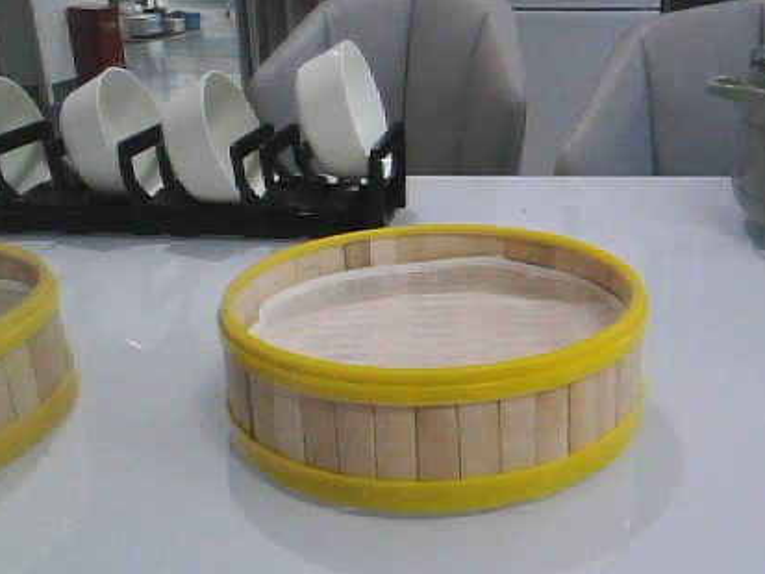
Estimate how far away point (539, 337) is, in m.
0.508
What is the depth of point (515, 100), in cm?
141.5
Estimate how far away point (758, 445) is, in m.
0.460
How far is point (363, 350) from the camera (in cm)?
49.2
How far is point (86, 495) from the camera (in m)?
0.423
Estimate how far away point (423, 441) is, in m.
0.387
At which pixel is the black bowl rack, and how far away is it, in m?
(25, 187), 0.854 m
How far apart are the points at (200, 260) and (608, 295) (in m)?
0.368
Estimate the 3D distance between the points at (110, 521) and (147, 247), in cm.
41.4
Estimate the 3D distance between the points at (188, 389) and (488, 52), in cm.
110.4
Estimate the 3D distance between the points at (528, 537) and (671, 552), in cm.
6.0
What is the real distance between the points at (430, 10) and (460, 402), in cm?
133.6
